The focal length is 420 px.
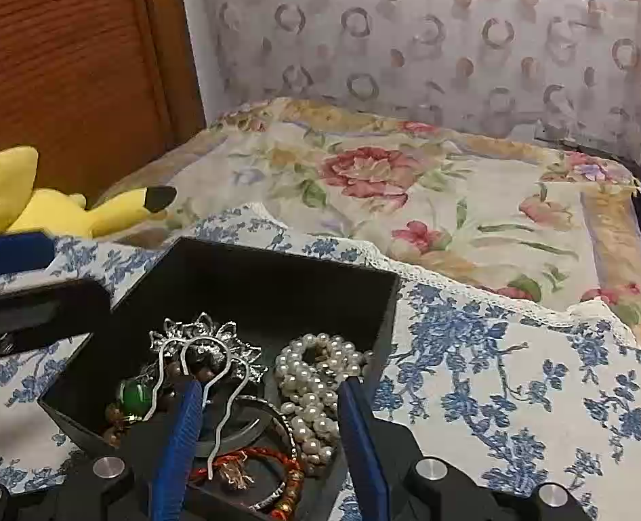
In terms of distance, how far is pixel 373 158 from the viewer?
3.592ft

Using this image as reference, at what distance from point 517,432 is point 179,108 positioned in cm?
142.3

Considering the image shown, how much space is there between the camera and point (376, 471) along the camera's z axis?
0.078 metres

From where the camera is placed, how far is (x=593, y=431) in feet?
0.583

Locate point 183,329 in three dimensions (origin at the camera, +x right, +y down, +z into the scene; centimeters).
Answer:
(-7.2, 3.6, 20.9)

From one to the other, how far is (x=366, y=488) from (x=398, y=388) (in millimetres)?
141

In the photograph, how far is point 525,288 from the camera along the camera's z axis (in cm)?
66.7

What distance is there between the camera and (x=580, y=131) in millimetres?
1614

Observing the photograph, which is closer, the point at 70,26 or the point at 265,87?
the point at 70,26

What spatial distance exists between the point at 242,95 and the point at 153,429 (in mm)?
2284

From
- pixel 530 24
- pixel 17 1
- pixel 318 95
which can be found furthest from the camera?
pixel 318 95

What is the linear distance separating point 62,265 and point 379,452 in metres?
0.341

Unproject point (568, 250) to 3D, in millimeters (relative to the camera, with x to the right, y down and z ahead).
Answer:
(513, -28, 751)

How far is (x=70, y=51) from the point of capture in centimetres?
81.2

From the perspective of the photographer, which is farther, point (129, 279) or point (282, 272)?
point (129, 279)

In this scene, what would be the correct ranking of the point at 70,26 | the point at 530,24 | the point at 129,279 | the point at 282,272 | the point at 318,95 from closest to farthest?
the point at 282,272 → the point at 129,279 → the point at 70,26 → the point at 530,24 → the point at 318,95

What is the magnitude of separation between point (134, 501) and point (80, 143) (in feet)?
3.593

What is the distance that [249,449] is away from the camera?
0.590 feet

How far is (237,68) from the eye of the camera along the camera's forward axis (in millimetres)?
2037

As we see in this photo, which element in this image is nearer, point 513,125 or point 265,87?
point 513,125

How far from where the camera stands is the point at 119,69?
987 millimetres

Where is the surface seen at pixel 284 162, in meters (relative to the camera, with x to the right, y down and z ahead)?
(-0.092, -0.257, 1.078)

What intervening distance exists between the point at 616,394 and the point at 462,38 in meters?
1.829
